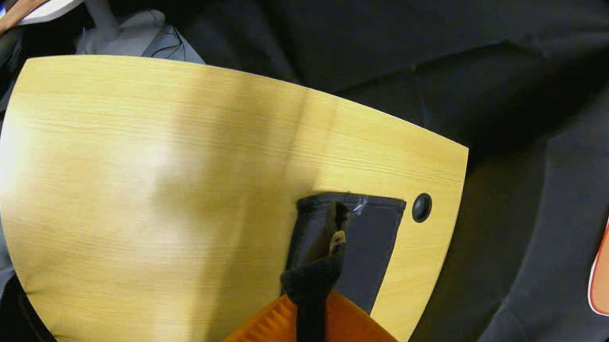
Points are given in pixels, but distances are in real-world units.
How much distance lies between point (276, 217) and point (134, 248), point to point? Roughly is fine. Say it as you would aloud.
one hundred seventy-eight millimetres
Report the depth value at point (496, 174). Roughly is fine. Say it as you would aloud.
four hundred twenty-seven millimetres
Is point (481, 217) nearer to the camera than point (276, 217), or the other way round?
point (276, 217)
